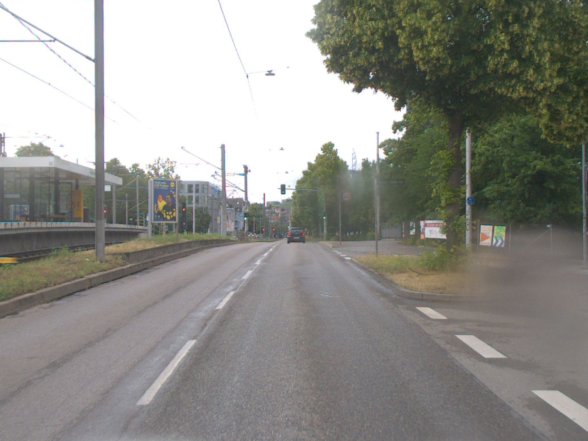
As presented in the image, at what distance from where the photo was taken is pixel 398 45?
1565 cm

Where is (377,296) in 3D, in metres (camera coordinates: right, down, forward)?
(1.59, 1.39, 13.39)

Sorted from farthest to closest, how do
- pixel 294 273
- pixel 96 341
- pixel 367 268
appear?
pixel 367 268
pixel 294 273
pixel 96 341

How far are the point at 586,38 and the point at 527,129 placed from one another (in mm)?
19353

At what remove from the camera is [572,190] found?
1395 inches

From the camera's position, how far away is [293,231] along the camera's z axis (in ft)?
209

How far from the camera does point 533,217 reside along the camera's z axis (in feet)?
113

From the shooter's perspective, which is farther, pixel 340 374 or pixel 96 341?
pixel 96 341

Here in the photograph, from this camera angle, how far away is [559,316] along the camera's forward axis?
11101mm

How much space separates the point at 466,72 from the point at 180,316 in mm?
8585

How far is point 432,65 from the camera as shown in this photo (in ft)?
47.7

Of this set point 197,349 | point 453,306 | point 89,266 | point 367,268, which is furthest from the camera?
point 367,268

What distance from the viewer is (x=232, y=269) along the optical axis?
825 inches

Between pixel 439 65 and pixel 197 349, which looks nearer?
pixel 197 349

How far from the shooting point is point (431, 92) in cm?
1649

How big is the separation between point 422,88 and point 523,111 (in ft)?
7.92

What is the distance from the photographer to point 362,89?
17.7m

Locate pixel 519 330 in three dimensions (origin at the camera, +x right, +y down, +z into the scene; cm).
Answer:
(303, 141, 937)

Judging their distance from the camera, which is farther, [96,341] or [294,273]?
[294,273]

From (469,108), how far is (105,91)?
10043mm

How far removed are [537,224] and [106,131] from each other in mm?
23816

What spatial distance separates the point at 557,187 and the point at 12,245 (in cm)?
2531

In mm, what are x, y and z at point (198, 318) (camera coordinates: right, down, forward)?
(-1452, 1410, 10642)
